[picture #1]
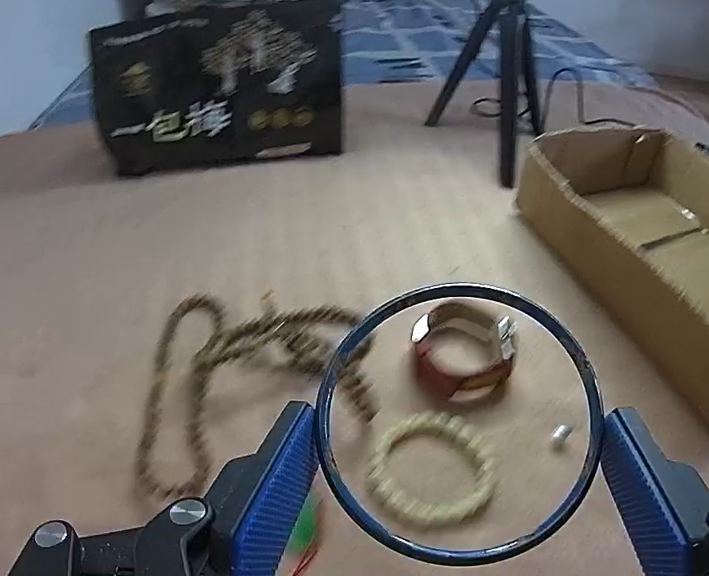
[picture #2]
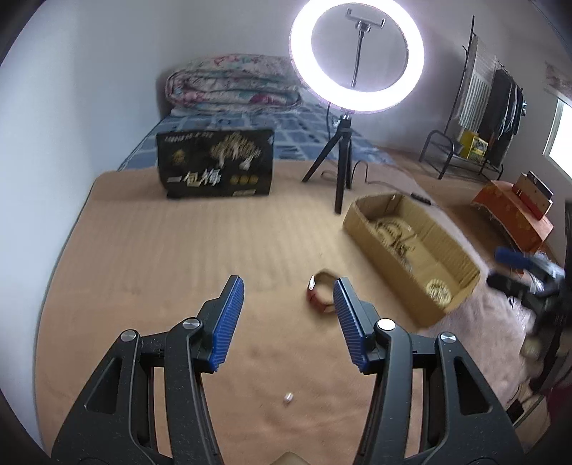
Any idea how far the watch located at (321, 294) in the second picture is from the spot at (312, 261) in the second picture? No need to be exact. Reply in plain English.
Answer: Just about 63 millimeters.
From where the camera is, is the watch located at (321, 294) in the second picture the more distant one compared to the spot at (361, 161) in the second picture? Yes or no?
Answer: No.
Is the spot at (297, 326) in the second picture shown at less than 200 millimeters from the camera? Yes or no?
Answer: No.
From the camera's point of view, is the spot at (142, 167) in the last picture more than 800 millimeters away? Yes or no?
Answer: No.
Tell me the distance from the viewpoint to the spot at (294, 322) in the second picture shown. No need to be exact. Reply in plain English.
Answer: Roughly 273 millimeters from the viewpoint.
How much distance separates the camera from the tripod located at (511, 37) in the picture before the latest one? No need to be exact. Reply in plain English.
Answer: Its depth is about 382 millimeters.
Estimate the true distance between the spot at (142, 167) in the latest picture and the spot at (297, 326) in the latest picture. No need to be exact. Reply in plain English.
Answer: It's about 613 millimeters.
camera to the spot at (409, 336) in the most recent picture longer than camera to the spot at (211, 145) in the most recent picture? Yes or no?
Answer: No.
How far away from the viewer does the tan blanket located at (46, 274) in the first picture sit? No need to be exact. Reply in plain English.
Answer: 348 millimeters from the camera.
